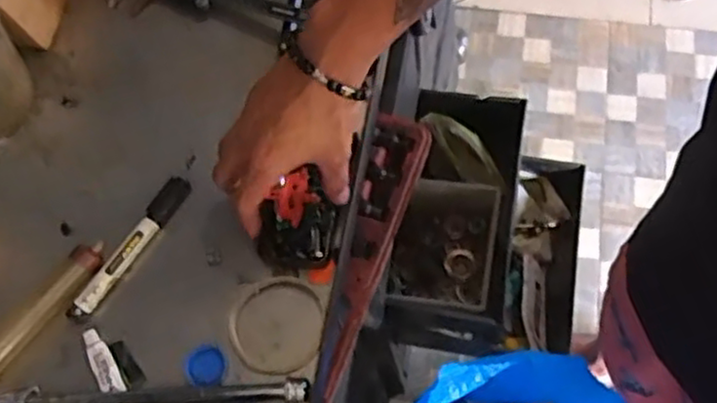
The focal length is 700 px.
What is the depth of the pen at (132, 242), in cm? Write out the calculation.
Edge pixels: (187, 180), (74, 321)
Real span across the line of sight ~ 14.8 cm
Apparent span = sqrt((187 - 74)**2 + (321 - 180)**2) = 181 px
Distance from the camera = focal length * real span / apparent span = 700 * 14.8 / 181 = 57.2 cm
